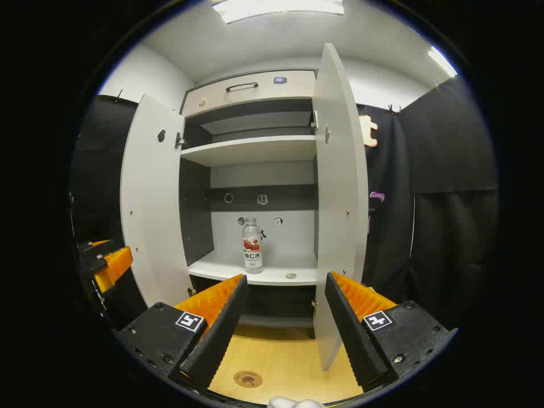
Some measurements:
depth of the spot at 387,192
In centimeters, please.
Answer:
88.0cm
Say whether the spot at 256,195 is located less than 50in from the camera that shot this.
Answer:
Yep
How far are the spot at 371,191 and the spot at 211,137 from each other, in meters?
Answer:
0.960m
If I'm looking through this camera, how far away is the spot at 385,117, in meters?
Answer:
0.842m
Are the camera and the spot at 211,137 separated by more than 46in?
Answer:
Nope
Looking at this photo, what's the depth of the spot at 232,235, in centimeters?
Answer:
83.0cm
